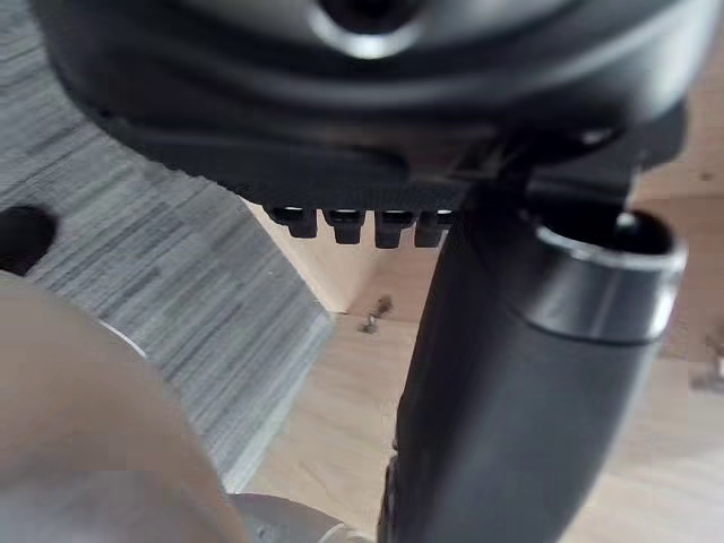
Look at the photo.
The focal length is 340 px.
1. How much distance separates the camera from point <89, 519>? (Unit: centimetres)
roughly 9.6 centimetres
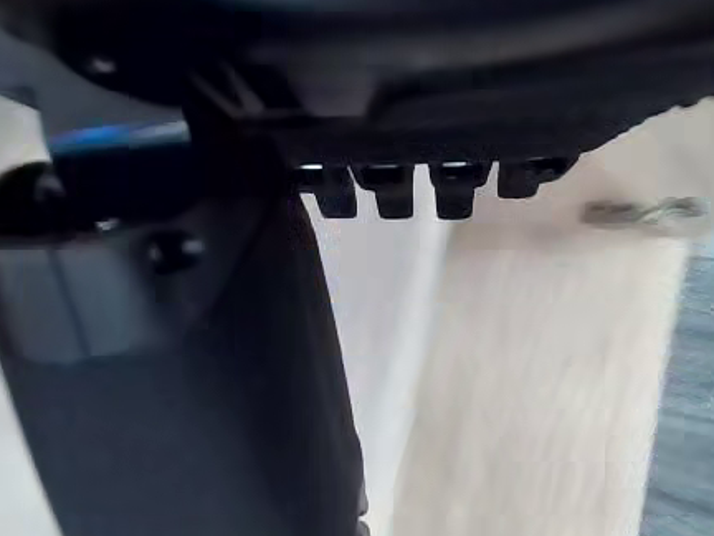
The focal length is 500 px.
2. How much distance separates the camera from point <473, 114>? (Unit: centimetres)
roughly 5.8 centimetres
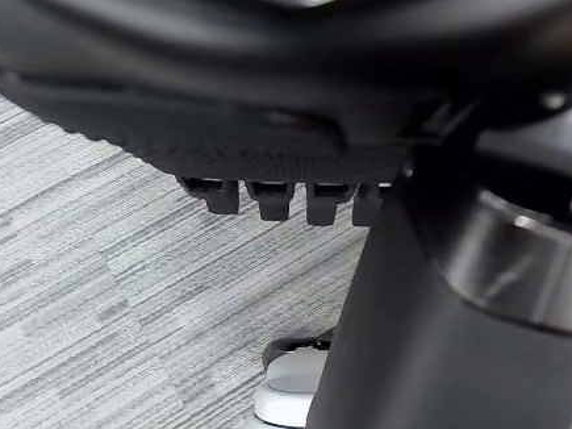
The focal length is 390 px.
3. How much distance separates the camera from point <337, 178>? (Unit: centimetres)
roughly 7.8 centimetres
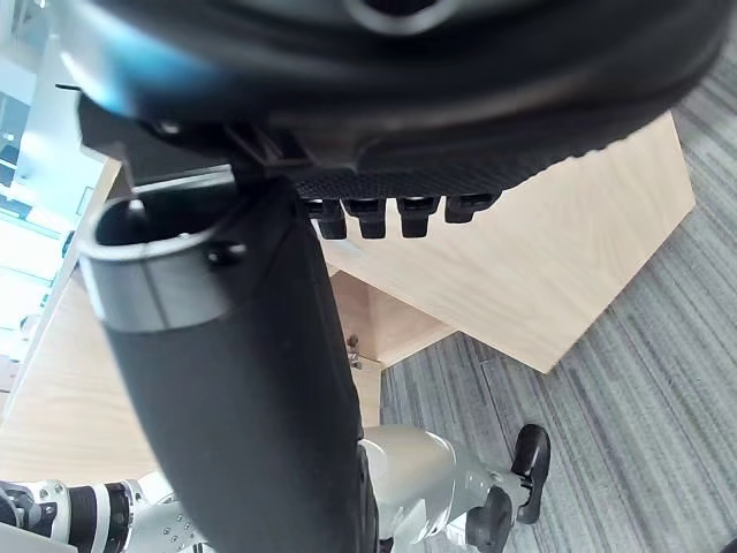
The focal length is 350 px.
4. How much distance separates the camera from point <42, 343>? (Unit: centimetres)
roughly 55.5 centimetres
